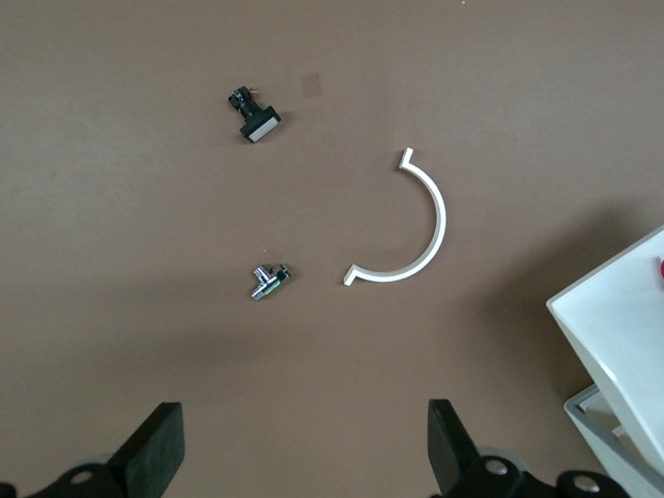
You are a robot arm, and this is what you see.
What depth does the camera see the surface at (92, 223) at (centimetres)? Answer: The depth is 55.9 cm.
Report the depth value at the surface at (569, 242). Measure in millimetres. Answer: 560 mm from the camera.
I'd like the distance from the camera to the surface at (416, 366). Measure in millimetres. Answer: Roughly 584 mm.
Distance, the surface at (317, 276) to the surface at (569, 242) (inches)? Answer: Looks like 13.6 in.
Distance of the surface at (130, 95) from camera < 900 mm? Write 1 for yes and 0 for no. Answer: 1
